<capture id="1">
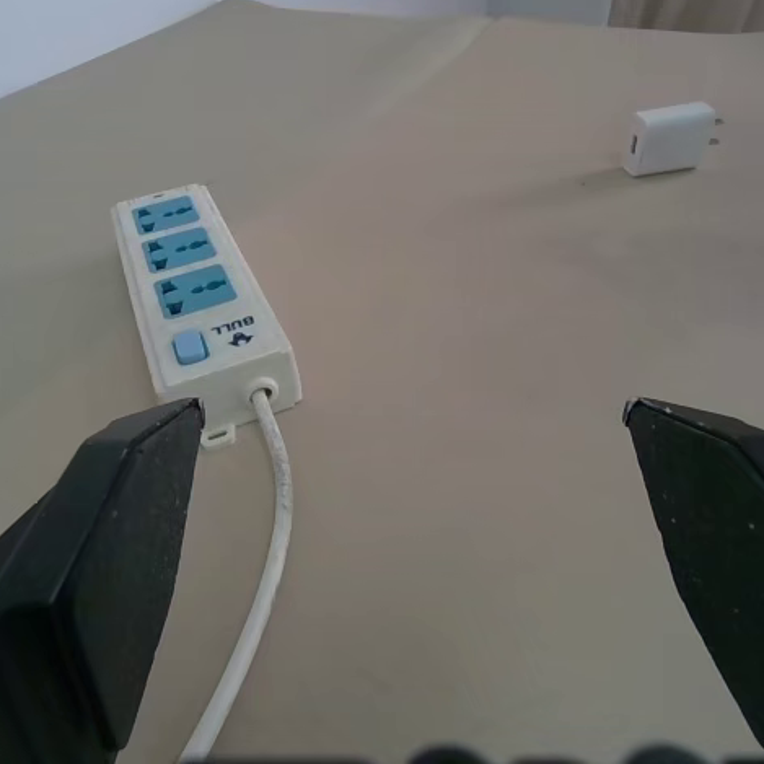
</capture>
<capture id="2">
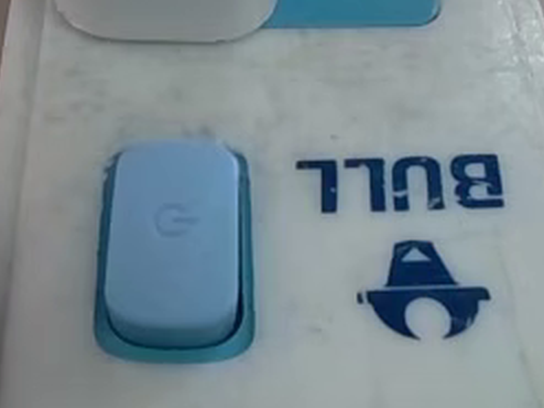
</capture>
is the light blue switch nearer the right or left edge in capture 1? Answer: left
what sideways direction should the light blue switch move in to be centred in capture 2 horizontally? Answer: right
